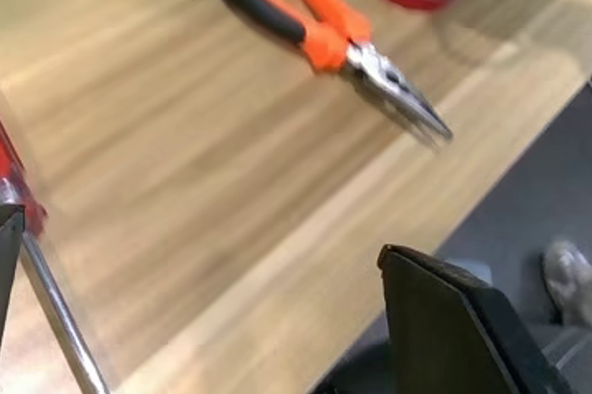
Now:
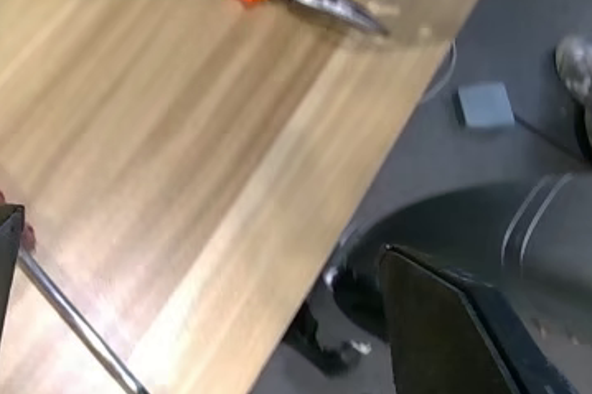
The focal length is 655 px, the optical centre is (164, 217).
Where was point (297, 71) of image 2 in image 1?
[356, 146]
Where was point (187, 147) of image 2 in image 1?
[228, 184]
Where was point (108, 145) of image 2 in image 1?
[146, 158]
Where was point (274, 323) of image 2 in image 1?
out of view
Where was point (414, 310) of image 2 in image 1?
on the gripper
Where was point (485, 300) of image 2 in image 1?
on the gripper
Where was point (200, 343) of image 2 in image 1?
out of view
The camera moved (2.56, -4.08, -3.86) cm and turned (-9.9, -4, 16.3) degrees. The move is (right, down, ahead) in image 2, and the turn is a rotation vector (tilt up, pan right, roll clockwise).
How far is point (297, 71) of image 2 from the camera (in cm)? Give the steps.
In image 1: (356, 146)
Lens distortion: small
Without the rotation = (356, 146) rotated by (9.9, 4, -16.3) degrees = (369, -36)
Parallax in y = -36 - 71 = -107 px
Pixels from centre = -36 - 217 = -253 px
Depth = (focal length * move down - pixels from centre * move ahead) / parallax = (655 * (-4.08) - (-253) * (-3.86)) / (-107) = (-2672.4 - 976.58) / (-107) = -3648.98 / (-107) = 34.1 cm
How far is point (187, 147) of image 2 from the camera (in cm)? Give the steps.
In image 1: (228, 184)
Lens distortion: small
Without the rotation = (228, 184) rotated by (9.9, 4, -16.3) degrees = (248, 45)
Parallax in y = 45 - 147 = -102 px
Pixels from centre = 45 - 217 = -172 px
Depth = (focal length * move down - pixels from centre * move ahead) / parallax = (655 * (-4.08) - (-172) * (-3.86)) / (-102) = (-2672.4 - 663.92) / (-102) = -3336.32 / (-102) = 32.7 cm
